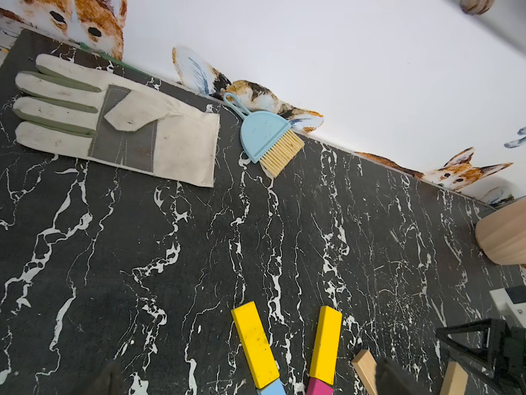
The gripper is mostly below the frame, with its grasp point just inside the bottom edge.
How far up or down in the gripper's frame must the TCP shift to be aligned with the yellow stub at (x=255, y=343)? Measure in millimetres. down: 173mm
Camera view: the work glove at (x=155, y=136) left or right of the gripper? left
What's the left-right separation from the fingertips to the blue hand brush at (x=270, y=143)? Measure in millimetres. right: 34mm
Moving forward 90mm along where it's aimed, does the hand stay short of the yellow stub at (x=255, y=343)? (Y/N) Y
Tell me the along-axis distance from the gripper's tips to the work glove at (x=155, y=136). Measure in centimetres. 32.1cm
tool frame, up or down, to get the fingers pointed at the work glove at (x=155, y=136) up
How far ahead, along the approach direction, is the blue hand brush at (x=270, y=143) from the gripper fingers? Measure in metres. 0.392m
